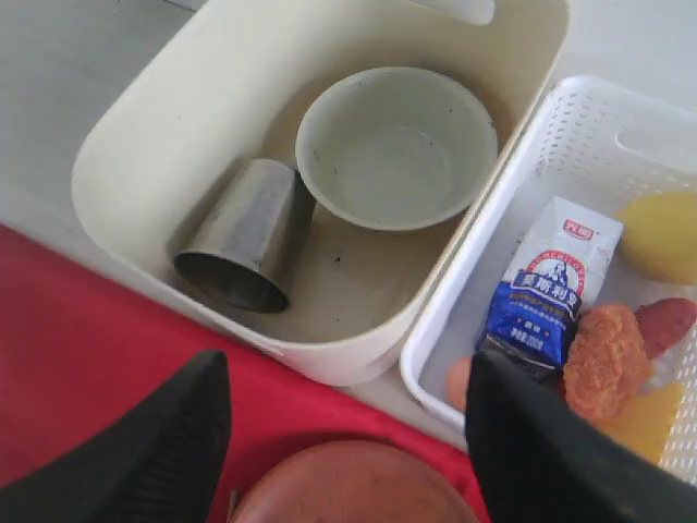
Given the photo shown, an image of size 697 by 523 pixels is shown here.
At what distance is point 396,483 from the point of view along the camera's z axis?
0.987 feet

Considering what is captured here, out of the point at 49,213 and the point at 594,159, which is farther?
the point at 49,213

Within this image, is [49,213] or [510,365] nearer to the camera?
[510,365]

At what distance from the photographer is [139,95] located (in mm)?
279

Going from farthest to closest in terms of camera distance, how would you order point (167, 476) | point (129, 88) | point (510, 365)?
point (129, 88)
point (510, 365)
point (167, 476)

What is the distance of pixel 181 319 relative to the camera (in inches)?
14.05

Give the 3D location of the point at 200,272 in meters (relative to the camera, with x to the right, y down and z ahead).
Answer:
(-0.092, 0.021, 0.340)

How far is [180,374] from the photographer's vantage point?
102 millimetres

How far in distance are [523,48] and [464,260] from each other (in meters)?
0.14

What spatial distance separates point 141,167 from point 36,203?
180 millimetres

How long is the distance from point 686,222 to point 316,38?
0.860 feet

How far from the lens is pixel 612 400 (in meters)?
0.27

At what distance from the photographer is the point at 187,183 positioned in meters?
0.34

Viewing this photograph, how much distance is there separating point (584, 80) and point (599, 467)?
291mm

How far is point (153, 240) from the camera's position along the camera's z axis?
31.5cm

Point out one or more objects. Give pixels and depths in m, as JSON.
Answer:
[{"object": "blue-and-white milk carton", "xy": [549, 283], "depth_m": 0.303}, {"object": "steel cup", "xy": [245, 233], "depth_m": 0.319}]

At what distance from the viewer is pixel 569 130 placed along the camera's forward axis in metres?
0.35

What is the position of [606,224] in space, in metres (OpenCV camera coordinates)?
(0.153, -0.009, 0.319)
